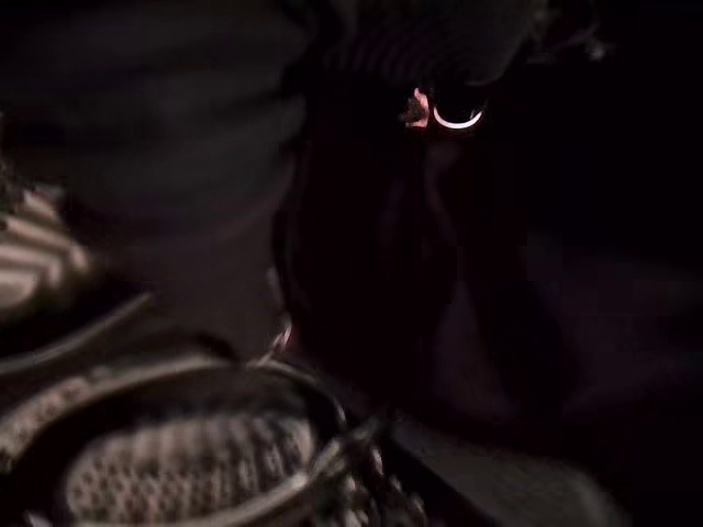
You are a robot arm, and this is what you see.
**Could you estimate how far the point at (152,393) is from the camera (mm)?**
119 millimetres

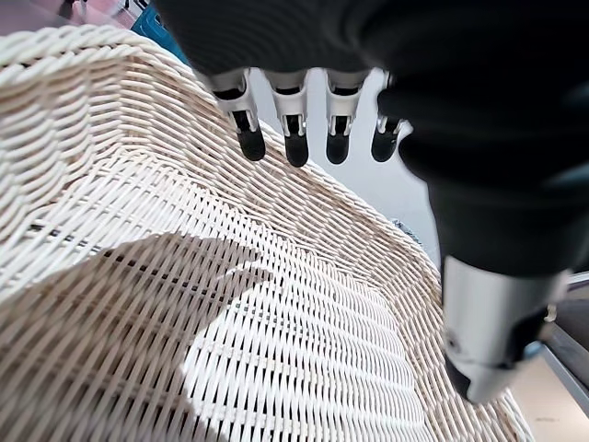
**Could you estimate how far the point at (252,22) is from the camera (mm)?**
63 millimetres

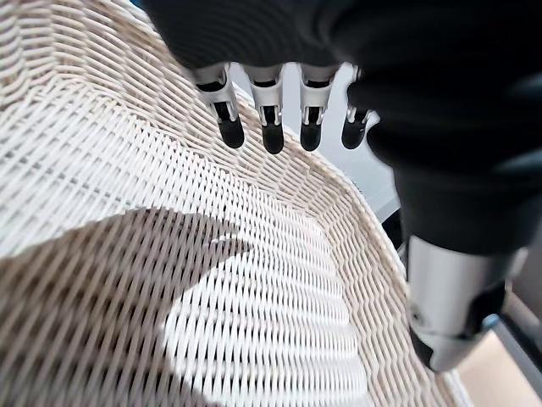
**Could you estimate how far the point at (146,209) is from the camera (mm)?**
166 millimetres

